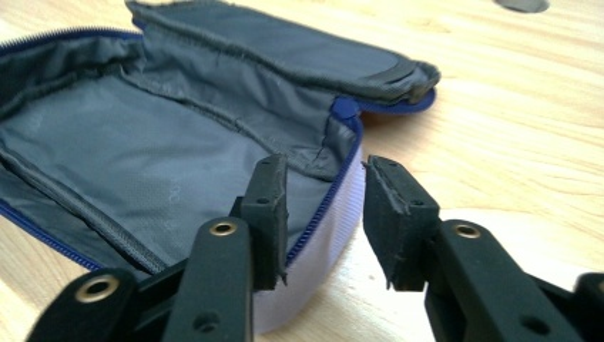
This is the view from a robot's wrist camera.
Looking at this photo, is the point at (405, 153) or the point at (554, 46) farther from where the picture was taken?
The point at (554, 46)
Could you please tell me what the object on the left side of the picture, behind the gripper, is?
An open zippered pouch
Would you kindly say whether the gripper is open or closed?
The gripper is open, with a gap between its two black fingers.
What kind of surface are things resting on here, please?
They are resting on a light wood-grain surface.
please estimate depth for the point at pixel (324, 171)
16.7 centimetres
